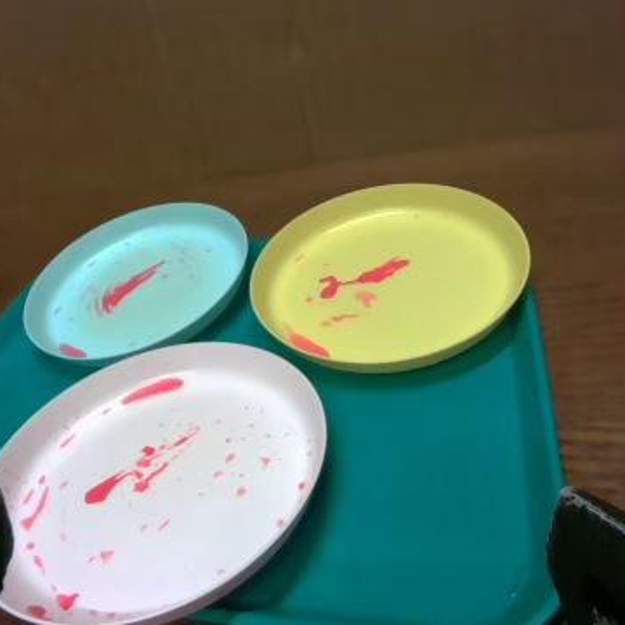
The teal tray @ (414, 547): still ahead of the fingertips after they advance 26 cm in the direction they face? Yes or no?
No.
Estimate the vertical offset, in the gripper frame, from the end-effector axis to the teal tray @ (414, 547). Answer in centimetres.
12.8 down
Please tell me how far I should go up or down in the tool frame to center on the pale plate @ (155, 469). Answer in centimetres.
13.4 down
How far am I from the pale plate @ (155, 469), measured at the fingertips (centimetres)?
22.6
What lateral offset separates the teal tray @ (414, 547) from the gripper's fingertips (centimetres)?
6.0 right
